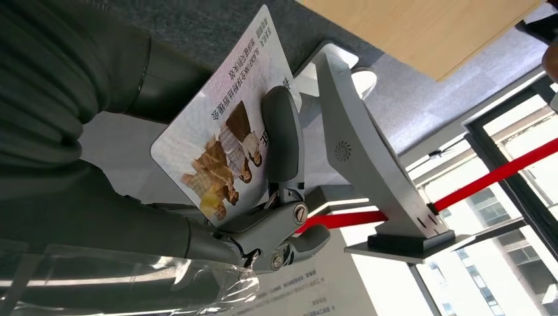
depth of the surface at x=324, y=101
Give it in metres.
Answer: about 1.366 metres
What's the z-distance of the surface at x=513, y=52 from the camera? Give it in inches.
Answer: about 81.2 inches
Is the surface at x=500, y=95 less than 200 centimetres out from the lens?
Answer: no
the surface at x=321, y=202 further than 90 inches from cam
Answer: yes
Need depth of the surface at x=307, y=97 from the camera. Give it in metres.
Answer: about 1.702 metres
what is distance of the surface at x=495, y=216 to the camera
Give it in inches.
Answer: about 110.4 inches
